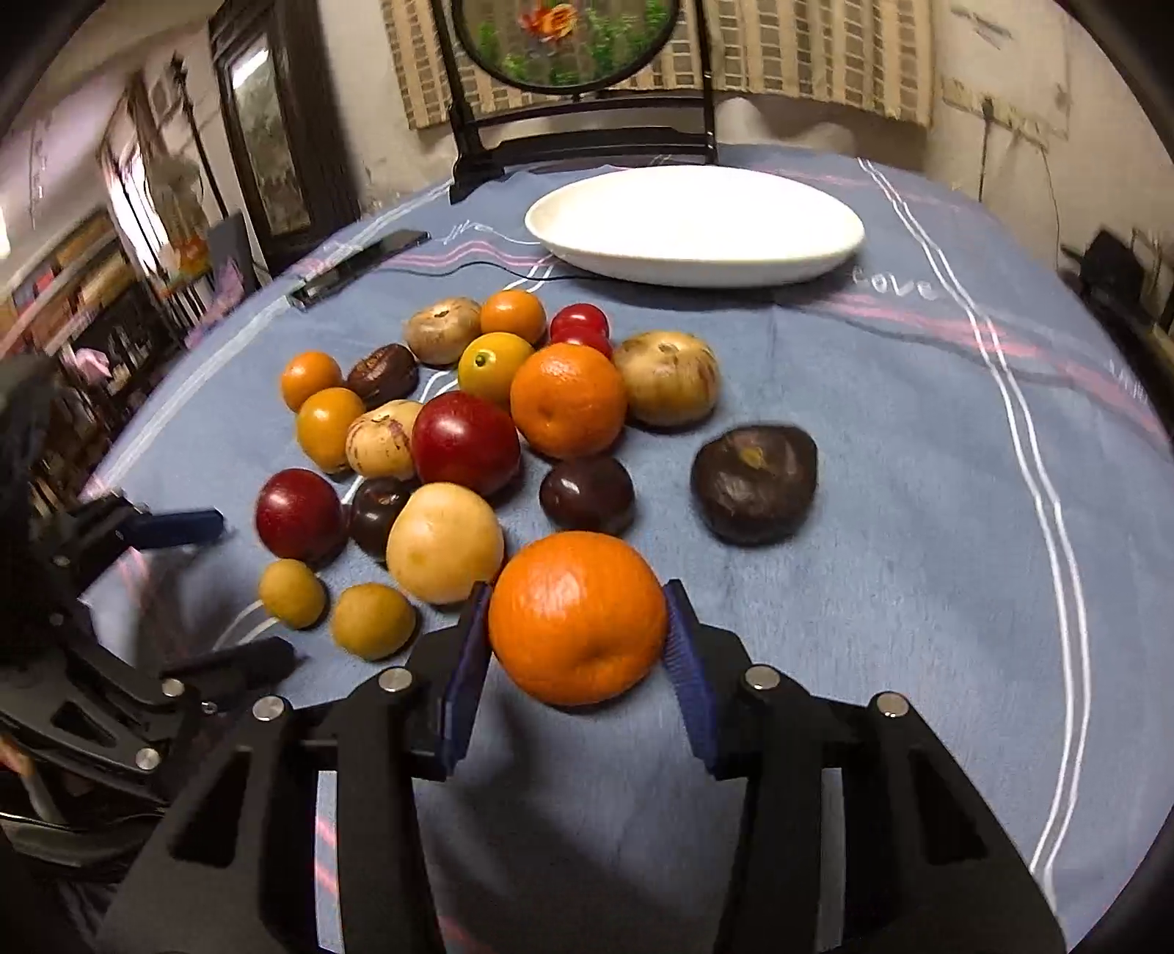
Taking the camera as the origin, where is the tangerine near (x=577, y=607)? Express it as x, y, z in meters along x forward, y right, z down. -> 0.095, -0.001, 0.028
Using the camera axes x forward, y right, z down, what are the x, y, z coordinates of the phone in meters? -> 0.368, -0.265, -0.190
